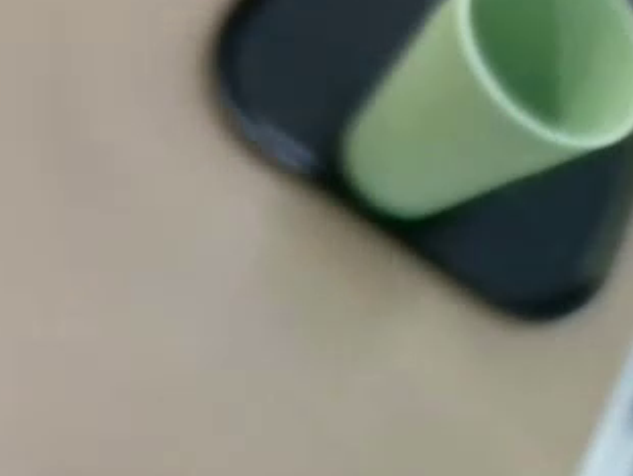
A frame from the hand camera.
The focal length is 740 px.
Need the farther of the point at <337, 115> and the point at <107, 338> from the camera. The point at <337, 115>
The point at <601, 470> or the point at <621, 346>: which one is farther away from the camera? The point at <601, 470>
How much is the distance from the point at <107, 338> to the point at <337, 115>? Around 0.170m
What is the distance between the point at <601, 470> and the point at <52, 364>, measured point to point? Around 0.445m
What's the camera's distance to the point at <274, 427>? Around 0.363m
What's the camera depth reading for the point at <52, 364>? Around 0.340m
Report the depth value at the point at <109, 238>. Around 0.360m
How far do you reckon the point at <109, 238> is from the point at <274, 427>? Around 0.124m
